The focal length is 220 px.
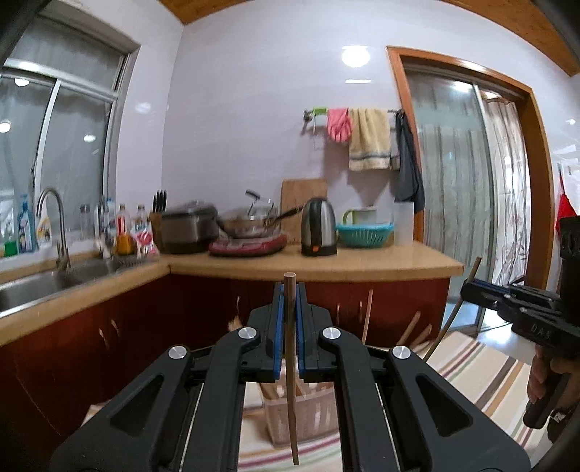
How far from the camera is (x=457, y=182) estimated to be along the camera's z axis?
1.22 metres

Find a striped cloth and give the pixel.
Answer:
(482, 366)

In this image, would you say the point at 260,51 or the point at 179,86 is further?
the point at 179,86

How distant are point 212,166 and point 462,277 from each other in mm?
1923

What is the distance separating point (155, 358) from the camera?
0.66m

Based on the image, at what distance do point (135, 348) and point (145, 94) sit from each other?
5.277ft

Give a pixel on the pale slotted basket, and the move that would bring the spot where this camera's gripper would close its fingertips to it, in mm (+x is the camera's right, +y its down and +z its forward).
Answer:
(308, 414), offset (27, 224, 113)

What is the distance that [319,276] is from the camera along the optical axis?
690 millimetres

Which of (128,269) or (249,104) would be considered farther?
(249,104)

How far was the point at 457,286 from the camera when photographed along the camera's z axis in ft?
4.11

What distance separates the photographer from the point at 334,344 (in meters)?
0.07

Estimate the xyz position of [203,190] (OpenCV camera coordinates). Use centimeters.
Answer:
(-56.8, -28.8, 137.3)

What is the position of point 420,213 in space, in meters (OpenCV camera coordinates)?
(0.714, -0.114, 1.066)

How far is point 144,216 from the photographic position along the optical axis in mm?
1032

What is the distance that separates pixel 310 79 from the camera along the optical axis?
1141 millimetres

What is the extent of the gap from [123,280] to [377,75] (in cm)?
164.7

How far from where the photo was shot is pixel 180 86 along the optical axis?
4.388 ft

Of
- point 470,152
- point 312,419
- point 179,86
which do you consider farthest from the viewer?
point 179,86

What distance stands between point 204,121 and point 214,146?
0.731 ft
